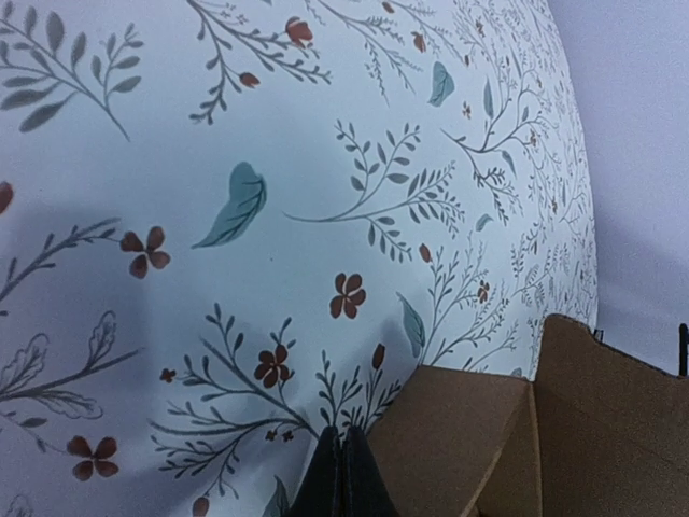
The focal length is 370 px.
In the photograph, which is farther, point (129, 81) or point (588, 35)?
point (588, 35)

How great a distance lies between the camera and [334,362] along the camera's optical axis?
12.1 cm

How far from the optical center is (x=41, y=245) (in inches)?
2.48

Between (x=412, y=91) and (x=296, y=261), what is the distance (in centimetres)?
9.8

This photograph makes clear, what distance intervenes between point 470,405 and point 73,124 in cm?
15.0

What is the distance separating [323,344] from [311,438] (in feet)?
0.111

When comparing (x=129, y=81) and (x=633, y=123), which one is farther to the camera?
(x=633, y=123)

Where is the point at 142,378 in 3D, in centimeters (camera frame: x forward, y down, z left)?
(7.8, 3.1, 4.9)

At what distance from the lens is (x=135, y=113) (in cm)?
7.7

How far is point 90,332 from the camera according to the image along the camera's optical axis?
70mm

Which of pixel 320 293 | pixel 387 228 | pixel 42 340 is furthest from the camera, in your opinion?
pixel 387 228

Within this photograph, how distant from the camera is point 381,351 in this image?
137mm

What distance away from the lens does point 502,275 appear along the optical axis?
214 millimetres

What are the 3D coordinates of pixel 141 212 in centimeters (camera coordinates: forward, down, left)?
(8.0, -1.0, 4.8)

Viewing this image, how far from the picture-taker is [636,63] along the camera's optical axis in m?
0.400

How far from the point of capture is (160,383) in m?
0.082

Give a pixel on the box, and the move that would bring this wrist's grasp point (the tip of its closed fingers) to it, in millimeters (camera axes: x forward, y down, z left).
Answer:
(538, 432), offset (28, 20, -79)
